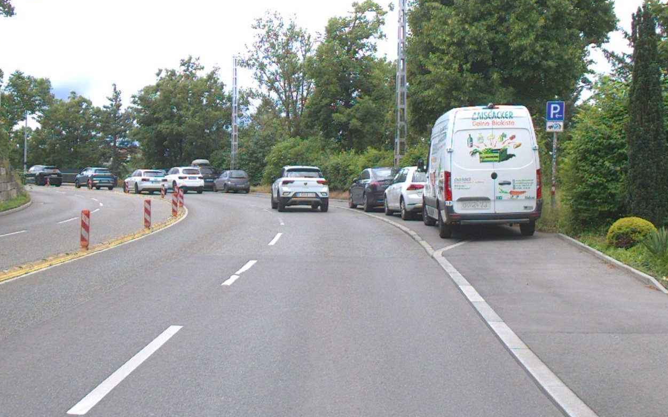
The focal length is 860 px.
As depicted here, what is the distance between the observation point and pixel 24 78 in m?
51.8

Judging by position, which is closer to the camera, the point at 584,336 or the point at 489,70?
the point at 584,336

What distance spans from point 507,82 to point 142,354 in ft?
104

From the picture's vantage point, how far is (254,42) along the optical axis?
68.1 meters

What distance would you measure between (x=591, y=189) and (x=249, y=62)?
54.7 metres

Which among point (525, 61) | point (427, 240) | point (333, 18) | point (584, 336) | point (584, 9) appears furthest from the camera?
point (333, 18)

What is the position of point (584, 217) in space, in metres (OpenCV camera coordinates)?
(4.80, 0.16, 16.81)

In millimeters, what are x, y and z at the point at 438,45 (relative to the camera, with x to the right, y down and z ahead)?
(4071, -6096, 33573)

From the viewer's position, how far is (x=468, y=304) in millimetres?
9931

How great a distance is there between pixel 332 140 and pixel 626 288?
4579cm

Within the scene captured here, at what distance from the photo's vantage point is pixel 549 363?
6.87 meters

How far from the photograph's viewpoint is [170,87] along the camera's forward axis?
65.8 meters

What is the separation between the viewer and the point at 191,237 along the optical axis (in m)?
18.9

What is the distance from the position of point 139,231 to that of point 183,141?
170ft

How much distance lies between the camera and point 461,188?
17.3 metres

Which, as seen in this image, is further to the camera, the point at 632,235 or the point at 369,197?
the point at 369,197

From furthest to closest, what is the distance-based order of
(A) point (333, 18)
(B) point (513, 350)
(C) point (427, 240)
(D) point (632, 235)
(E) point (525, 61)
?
(A) point (333, 18)
(E) point (525, 61)
(C) point (427, 240)
(D) point (632, 235)
(B) point (513, 350)

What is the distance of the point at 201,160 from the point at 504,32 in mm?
32227

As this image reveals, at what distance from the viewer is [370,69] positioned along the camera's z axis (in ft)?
167

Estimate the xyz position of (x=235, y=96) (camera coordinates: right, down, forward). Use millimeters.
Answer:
(-6986, -7532, 60433)

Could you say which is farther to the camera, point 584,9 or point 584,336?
point 584,9

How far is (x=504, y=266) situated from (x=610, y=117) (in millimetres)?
4933

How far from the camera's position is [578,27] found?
35.8 m
